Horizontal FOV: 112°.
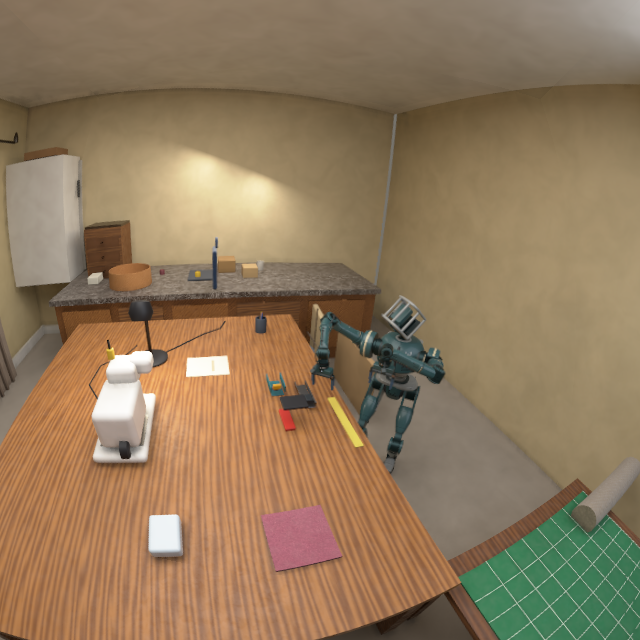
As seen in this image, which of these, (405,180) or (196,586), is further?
(405,180)

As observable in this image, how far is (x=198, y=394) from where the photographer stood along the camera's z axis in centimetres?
189.7

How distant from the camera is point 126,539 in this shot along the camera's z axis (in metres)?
0.930

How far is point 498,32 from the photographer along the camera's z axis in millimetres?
1335

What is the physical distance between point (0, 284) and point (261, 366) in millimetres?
3589

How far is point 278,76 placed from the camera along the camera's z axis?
298.3 centimetres

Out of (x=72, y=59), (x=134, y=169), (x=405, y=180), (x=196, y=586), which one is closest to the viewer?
(x=196, y=586)

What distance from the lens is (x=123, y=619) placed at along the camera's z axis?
62.1 cm

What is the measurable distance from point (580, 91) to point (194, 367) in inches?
150.54

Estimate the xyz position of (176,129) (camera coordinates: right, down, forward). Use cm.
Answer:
(-185.5, -246.2, 344.3)

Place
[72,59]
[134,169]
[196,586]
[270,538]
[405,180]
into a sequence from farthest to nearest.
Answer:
[405,180], [134,169], [72,59], [270,538], [196,586]

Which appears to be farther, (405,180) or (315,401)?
(405,180)

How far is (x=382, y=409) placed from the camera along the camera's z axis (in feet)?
10.466

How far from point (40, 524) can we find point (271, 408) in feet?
4.663

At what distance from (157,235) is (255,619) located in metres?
4.311

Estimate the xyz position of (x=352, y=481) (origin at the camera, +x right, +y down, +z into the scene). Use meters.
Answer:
(0.153, 0.759, 1.403)

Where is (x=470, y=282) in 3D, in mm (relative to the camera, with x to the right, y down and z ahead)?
(1662, -414, 3331)

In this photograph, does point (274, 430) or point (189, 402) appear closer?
point (274, 430)

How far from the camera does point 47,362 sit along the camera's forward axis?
10.252 ft

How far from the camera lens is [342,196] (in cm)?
453.1

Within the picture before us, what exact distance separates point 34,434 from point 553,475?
12.915ft

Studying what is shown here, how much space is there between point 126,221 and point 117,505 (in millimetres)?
3575

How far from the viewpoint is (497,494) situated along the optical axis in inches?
84.28
